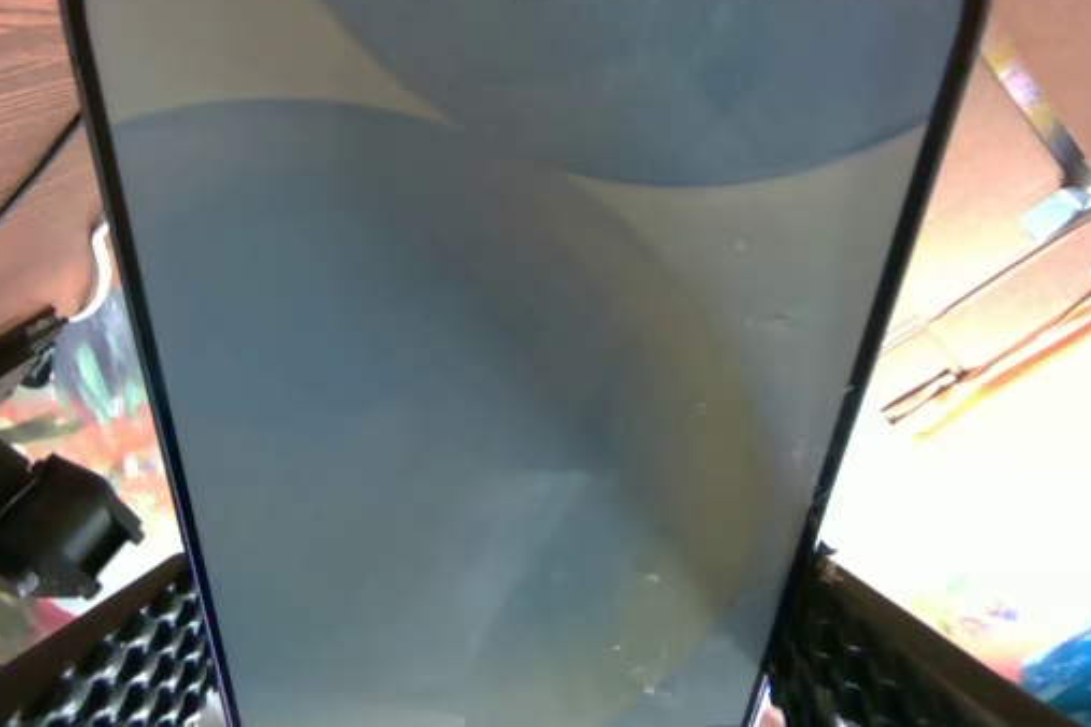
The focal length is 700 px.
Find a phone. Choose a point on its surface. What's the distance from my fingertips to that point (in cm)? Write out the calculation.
Where the fingertips would meet: at (459, 588), depth ≈ 9.5 cm
Phone: at (515, 186), depth ≈ 6.2 cm
Ahead = object depth - fingertip depth = 6.2 - 9.5 = -3.3 cm
Right of the fingertips ≈ 0.5 cm
Down from the fingertips ≈ -4.7 cm
Total distance = sqrt(ahead^2 + right^2 + down^2) = sqrt((-3.3)^2 + 0.5^2 + (-4.7)^2) = 5.8 cm
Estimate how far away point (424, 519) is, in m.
0.079
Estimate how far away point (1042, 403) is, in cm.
94.1
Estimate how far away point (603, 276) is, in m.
0.066
